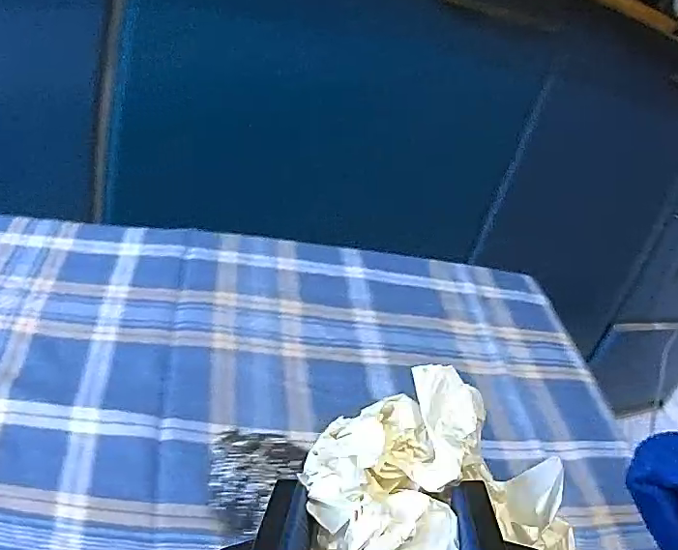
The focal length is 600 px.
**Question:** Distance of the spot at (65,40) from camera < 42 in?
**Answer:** yep

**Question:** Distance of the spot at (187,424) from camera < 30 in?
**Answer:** yep

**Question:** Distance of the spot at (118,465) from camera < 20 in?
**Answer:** yep

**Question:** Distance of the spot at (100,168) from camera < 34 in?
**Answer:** yep

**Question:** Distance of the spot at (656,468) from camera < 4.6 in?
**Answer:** nope

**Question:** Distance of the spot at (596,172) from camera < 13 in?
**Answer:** nope

